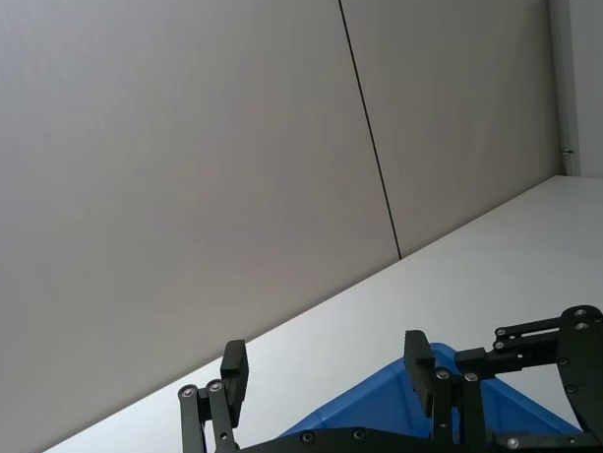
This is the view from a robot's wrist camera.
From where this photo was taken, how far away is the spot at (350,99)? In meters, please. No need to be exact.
0.57 m
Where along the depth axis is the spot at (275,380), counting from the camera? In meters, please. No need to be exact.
0.46 m
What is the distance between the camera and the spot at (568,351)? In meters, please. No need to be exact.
0.19 m
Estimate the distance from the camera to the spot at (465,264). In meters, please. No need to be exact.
0.58 m
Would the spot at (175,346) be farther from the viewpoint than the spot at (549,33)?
no
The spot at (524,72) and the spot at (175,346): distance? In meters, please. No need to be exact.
0.76 m
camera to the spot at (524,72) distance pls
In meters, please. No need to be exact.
0.71 m
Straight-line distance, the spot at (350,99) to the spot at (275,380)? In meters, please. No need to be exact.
0.40 m
